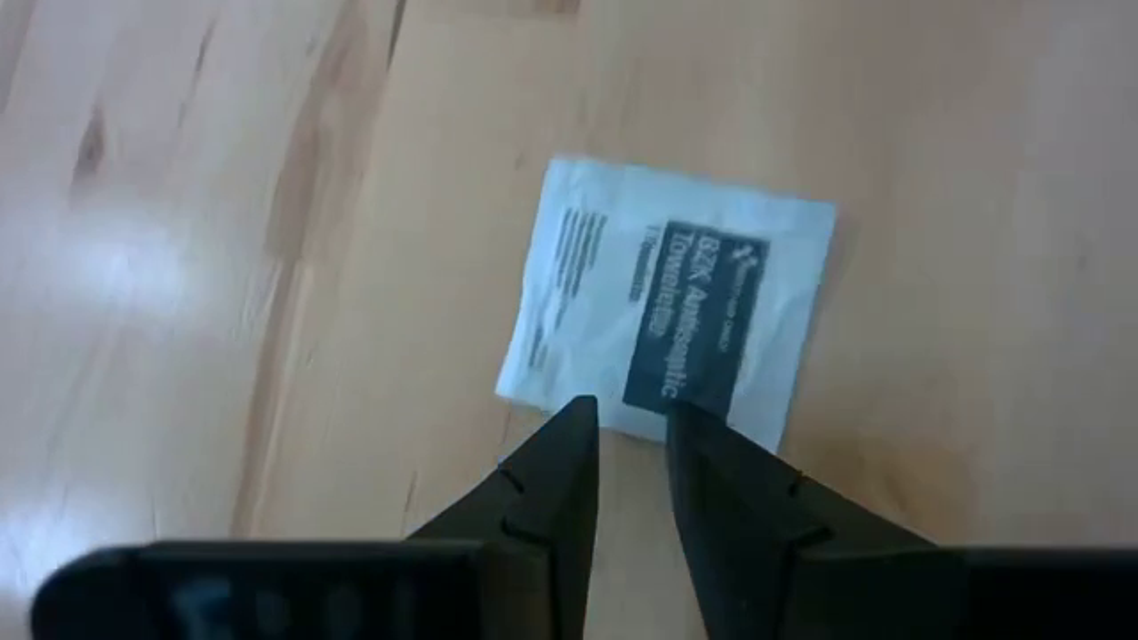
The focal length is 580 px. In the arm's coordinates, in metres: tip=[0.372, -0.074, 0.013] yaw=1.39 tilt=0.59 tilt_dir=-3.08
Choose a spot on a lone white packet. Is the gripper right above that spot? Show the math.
Lone white packet: pixel (667, 304)
Spot straight below the gripper: (628, 425)
Error right in the picture ≈ 0.009 m
Error up in the picture ≈ 0.023 m
Picture right, in the arm's axes = (cos(yaw), sin(yaw)) = (cos(1.39), sin(1.39)) = (0.180, 0.984)
Picture up, in the arm's axes = (-sin(yaw), cos(yaw)) = (-0.984, 0.180)
Move = error right * picture right + error up * picture up = 0.009 * (0.180, 0.984) + 0.023 * (-0.984, 0.180) = (-0.021, 0.013) m
Goal = tip + move = (0.372, -0.074) + (-0.021, 0.013) = (0.351, -0.061) m
Length of the move = sqrt((-0.021)^2 + 0.013^2) = 0.025 m
Lined up (within 0.02 m)? 0.025 >= 0.02, so no
